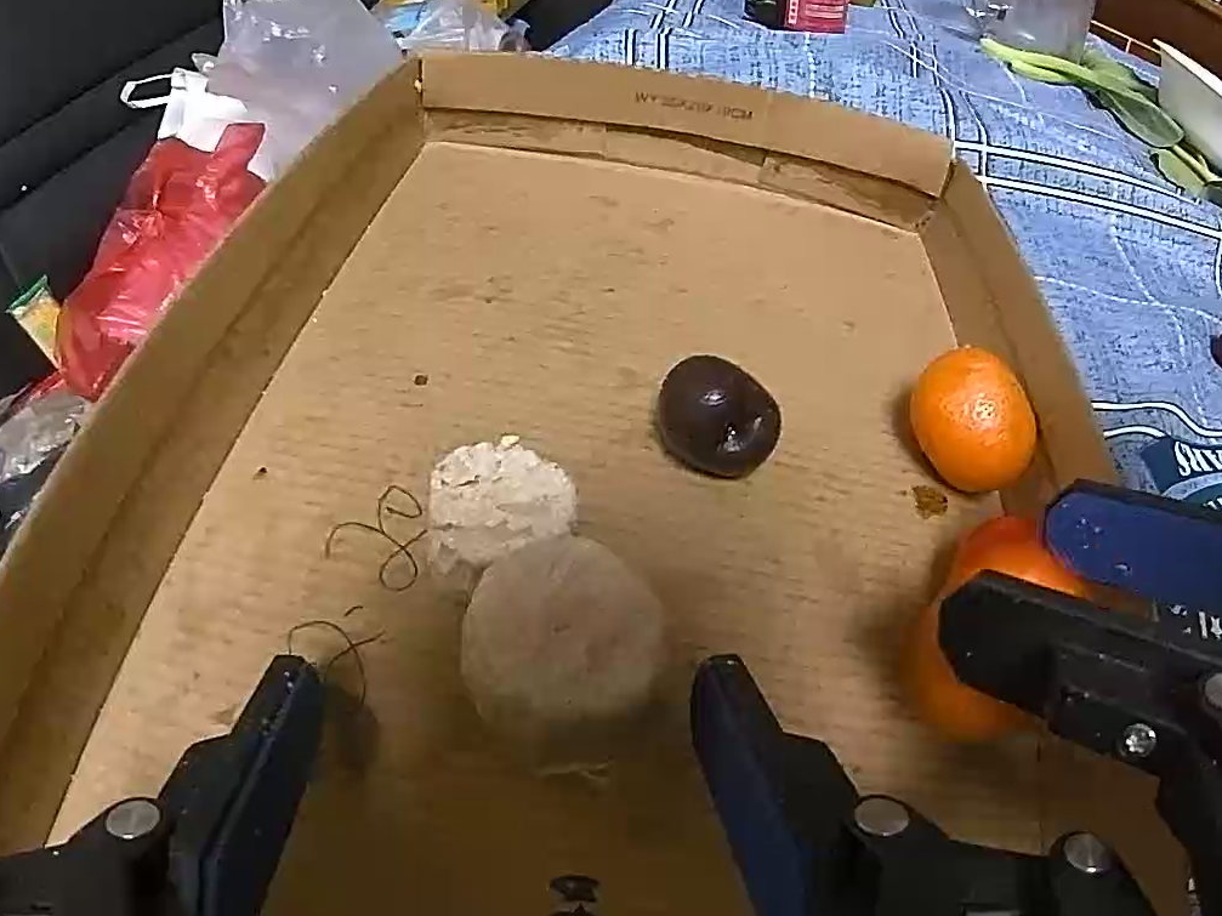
[request] To approach the orange seen at [962, 713] from the side away from the brown rough fruit seen at [561, 646], do I come in from the right or left, in the camera view?
[reply] Right.
[request] If the image were rotated 90 degrees counterclockwise, would the pale lumpy fruit seen at [500, 500] be above or below the orange seen at [962, 713]?
[reply] Below.
[request] If the arm reached for the image centre instead of the shallow cardboard tray seen at [282, 288], which way would it need to shift to reach the shallow cardboard tray seen at [282, 288], right or left?
[reply] Left.
[request] Someone told to hand over the right one of the pale lumpy fruit seen at [500, 500] and the dark plum, as seen in this photo, gives the pale lumpy fruit seen at [500, 500]. Was that wrong?
[reply] Yes.
